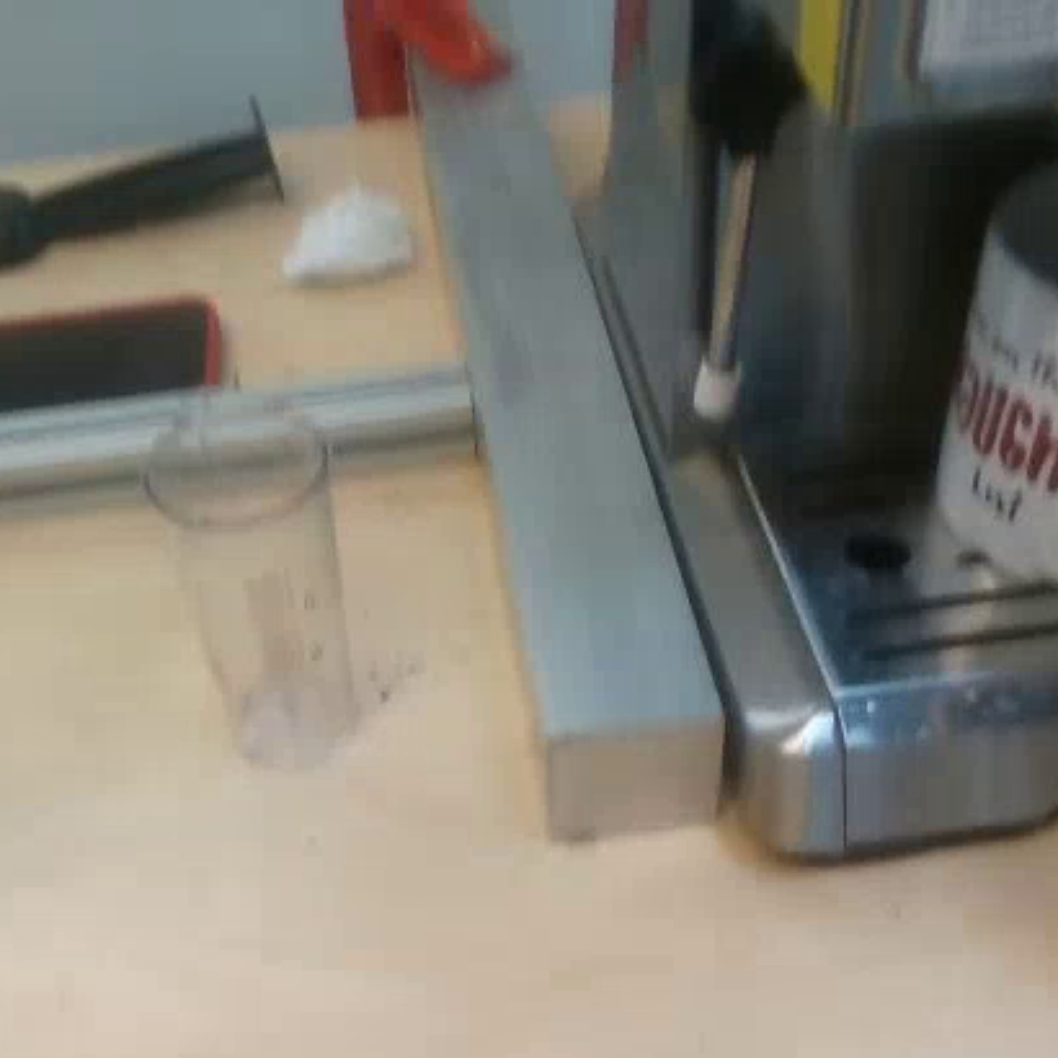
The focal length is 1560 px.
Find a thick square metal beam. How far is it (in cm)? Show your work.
Pixel: (556, 465)
Endpoints: (485, 457), (635, 430)
Size in pixels = √((635 − 485)² + (457 − 430)²) = 152 px
True size ≈ 5.0 cm
Distance from the camera = focal length × true size / size in pixels = 1560 × 5.0 / 152 = 51.3 cm
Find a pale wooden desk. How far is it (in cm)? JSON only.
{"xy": [78, 878], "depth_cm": 47.3}
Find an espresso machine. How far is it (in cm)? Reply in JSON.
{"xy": [798, 519], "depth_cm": 47.4}
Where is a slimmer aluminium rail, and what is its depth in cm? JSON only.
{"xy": [24, 455], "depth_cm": 57.7}
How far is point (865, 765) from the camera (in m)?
0.422
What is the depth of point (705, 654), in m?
0.456
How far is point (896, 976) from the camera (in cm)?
42.5
